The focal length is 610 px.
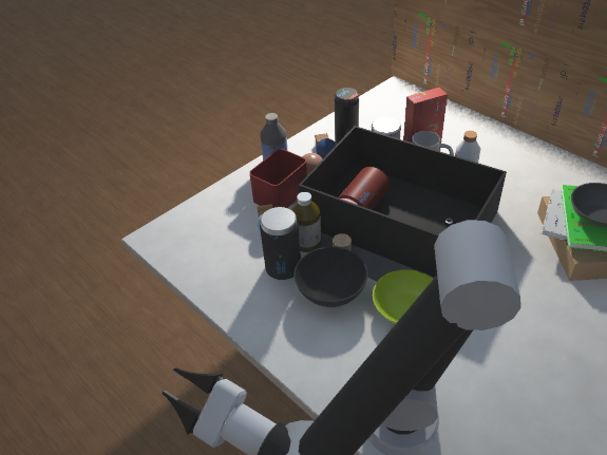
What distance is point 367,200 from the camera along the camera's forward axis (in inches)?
54.18

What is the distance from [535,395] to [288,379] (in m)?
0.44

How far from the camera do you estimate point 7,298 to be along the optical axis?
2.12 metres

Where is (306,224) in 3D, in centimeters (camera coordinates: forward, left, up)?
(130.5, -0.7, 0.7)

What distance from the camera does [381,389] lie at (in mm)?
820

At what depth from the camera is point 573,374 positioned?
111.0 cm

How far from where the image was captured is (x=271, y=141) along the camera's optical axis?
58.62 inches

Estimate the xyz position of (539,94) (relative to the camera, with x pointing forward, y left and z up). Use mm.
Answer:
(1554, -603, 339)

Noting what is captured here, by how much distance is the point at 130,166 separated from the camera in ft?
8.65

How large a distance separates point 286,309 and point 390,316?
209 mm

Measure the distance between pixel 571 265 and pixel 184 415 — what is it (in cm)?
81.7

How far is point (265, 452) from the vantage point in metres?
0.92

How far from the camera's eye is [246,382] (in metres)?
1.83

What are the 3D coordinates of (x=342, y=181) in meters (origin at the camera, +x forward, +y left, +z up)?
(1.533, -0.098, 0.117)

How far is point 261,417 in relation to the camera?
3.141ft

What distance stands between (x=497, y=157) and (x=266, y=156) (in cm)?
59.6

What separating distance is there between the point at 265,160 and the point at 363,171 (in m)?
0.24

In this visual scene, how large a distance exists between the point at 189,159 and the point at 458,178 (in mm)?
1504

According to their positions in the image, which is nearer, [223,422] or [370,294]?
[223,422]
